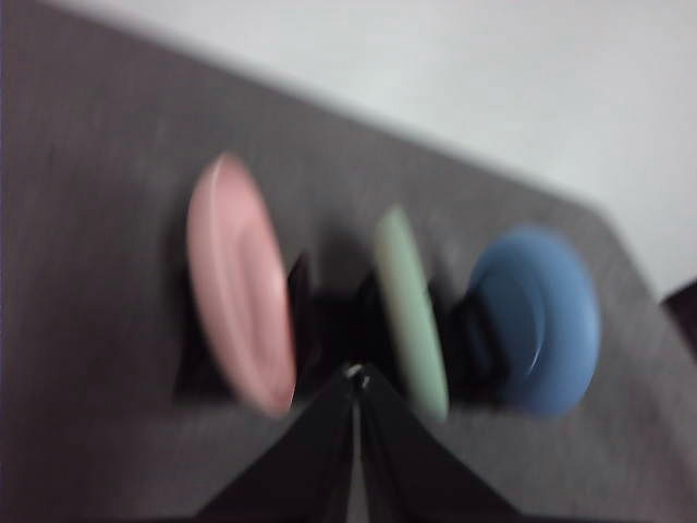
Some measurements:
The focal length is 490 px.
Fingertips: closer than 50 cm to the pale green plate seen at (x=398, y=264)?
Yes

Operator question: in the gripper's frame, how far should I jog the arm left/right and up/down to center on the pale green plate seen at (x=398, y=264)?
Right 3.1 cm, down 6.6 cm

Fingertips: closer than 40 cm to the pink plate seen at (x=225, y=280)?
Yes

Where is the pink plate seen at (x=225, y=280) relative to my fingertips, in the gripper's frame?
Left 7.6 cm, down 3.8 cm, forward 15.7 cm

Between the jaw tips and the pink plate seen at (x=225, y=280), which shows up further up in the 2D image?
The pink plate seen at (x=225, y=280)

